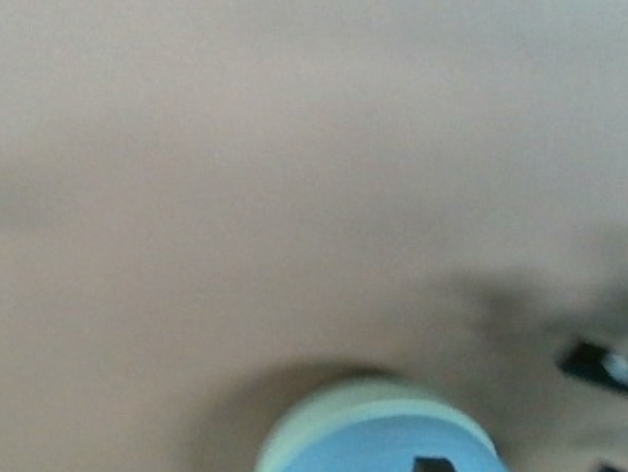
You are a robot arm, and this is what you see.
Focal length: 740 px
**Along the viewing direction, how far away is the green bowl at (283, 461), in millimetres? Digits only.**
364

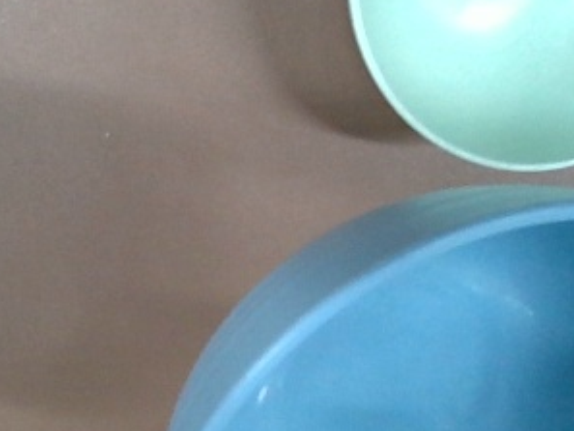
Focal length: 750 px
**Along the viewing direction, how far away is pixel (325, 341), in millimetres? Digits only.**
175

